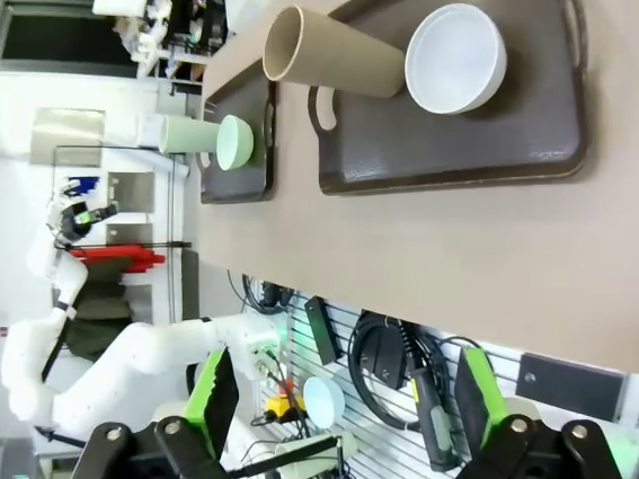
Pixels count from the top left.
please estimate depth for the tan cup @ [335, 55]
Reply in plain English. I'd say 402 mm.
Is the point at [16, 20] or the point at [517, 424] the nearer one? Reply in plain English. I'd say the point at [517, 424].
For this image, determine the depth of the point at [470, 8]. Reply in plain English. It's roughly 326 mm from the lens.
i need the depth for the point at [475, 264]
Reply in plain English. 408 mm, roughly.
What is the direct line distance between the tan cup @ [335, 55] and the point at [470, 8]? Reply in plain English. About 149 mm apart.
how far between the point at [129, 126] and the point at [475, 264]
Reply in plain English. Just about 4075 mm.
